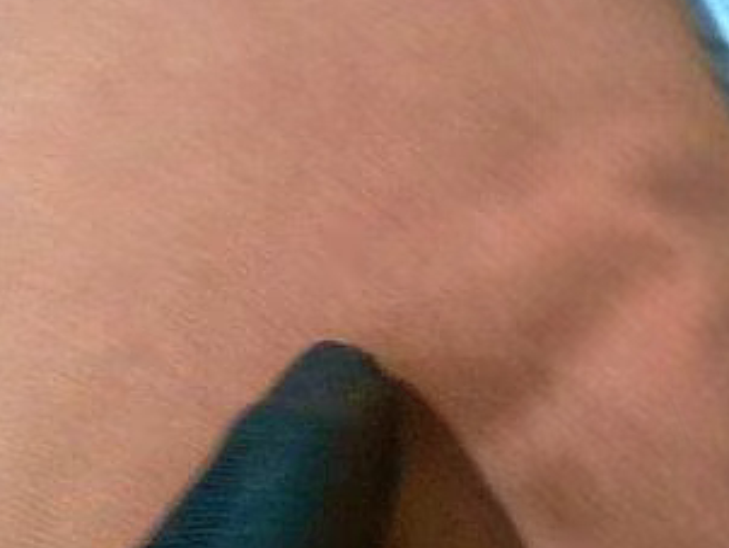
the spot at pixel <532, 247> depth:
11.2 cm
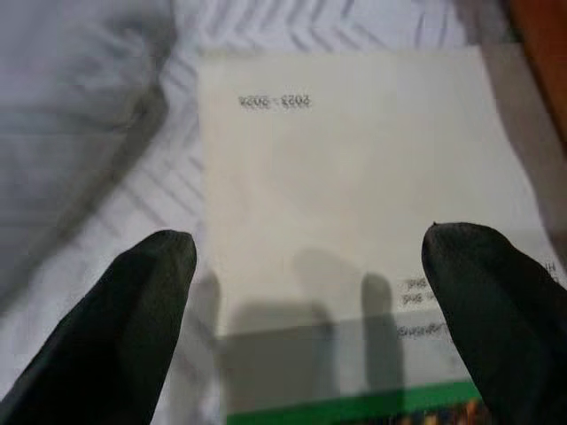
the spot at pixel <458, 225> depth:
8.9 cm
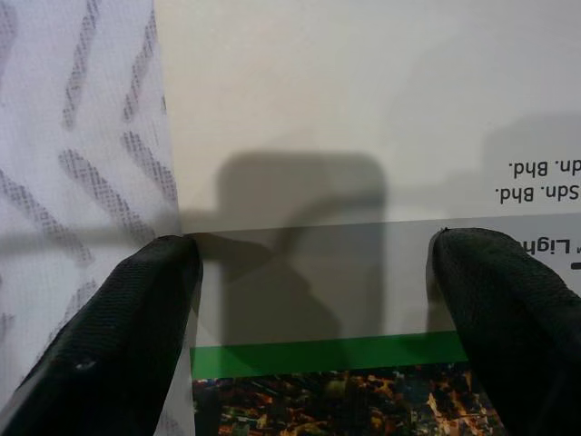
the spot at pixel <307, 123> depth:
10.1 cm
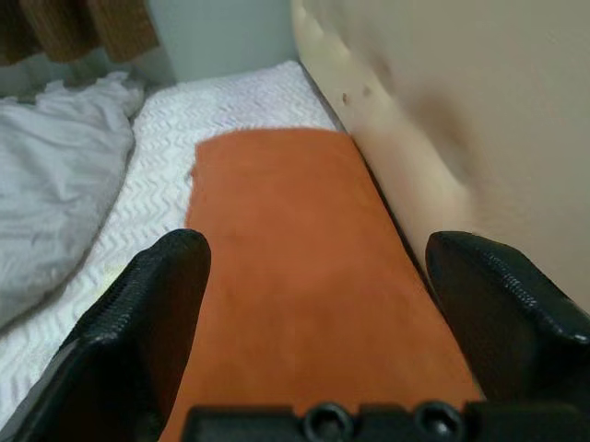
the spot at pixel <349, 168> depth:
43.0 cm
